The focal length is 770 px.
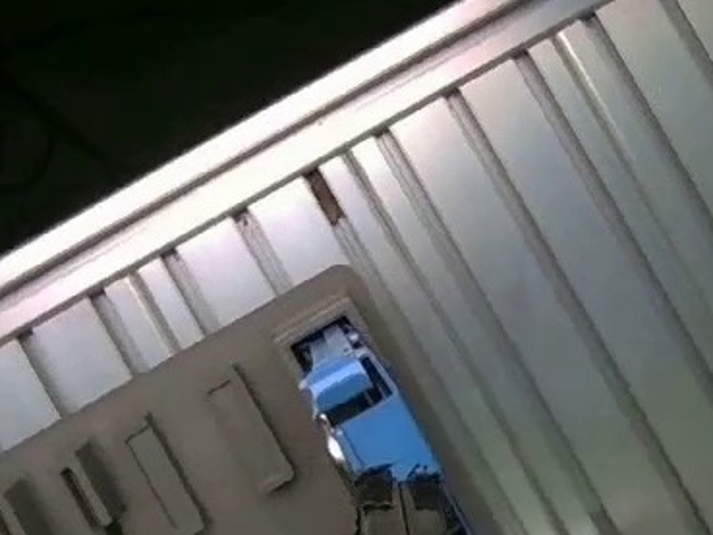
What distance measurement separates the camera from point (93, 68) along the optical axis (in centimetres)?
114.8

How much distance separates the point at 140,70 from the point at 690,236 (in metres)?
0.963

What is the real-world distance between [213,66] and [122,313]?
86.2 centimetres

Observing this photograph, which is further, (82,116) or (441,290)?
(82,116)

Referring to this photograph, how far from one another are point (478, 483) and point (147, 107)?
93.5cm

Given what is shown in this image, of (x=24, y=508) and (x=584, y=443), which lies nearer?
(x=24, y=508)

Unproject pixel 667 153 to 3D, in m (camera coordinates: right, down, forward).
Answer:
(0.154, -0.057, 0.378)

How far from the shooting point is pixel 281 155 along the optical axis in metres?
0.368

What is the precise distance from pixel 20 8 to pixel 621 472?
111.4 cm

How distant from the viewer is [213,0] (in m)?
1.148

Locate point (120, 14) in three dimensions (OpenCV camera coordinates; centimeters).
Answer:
(-36.4, -39.1, 114.3)

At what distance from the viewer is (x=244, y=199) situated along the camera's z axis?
367 millimetres

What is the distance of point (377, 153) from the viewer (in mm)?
370

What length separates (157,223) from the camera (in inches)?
14.41

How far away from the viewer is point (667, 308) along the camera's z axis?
1.247 feet

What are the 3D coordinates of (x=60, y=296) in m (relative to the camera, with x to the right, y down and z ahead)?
(-0.142, 0.014, 0.364)

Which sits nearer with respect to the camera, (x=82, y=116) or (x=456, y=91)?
(x=456, y=91)

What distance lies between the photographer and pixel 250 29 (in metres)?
1.154

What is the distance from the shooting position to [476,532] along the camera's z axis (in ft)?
1.230

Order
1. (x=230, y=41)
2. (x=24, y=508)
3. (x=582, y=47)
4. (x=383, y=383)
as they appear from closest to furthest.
(x=383, y=383) → (x=24, y=508) → (x=582, y=47) → (x=230, y=41)

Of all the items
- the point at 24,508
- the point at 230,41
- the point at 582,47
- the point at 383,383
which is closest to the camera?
the point at 383,383

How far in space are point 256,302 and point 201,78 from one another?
2.843 feet

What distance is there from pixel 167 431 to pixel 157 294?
6.4 centimetres
